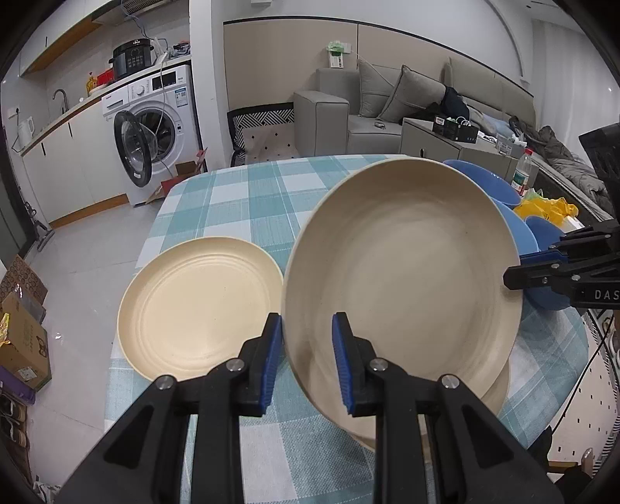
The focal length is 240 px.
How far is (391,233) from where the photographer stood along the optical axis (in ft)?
0.524

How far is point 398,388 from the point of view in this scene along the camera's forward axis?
0.210ft

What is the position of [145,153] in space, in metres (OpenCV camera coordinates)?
(-0.786, -0.503, 0.871)

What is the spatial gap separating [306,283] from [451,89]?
1.978m

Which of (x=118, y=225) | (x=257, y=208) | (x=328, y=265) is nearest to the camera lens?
(x=328, y=265)

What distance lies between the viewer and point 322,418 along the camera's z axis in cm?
16.6

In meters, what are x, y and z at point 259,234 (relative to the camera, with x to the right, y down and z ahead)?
(-0.072, -0.034, 0.344)

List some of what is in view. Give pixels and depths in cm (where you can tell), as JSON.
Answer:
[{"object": "cream ridged plate", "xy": [197, 314], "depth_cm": 23.9}, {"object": "yellow bag", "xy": [550, 207]}, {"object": "grey sofa", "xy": [372, 116], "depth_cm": 148.0}, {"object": "washing machine", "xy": [155, 132]}, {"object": "teal checked tablecloth", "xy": [248, 202], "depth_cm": 41.5}, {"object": "large beige plate", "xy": [407, 271], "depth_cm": 15.6}]

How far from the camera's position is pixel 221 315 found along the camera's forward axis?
241mm

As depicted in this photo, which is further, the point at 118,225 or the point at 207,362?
the point at 118,225

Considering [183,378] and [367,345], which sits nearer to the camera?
[367,345]

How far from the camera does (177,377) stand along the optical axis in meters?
0.178

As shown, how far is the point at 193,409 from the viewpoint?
0.064 metres

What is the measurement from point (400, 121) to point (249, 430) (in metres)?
1.761

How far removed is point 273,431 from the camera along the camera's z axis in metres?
0.157

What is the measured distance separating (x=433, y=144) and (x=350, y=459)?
3.382 ft

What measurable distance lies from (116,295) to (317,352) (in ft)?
3.563

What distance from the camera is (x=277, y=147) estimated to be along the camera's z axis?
184.6 cm
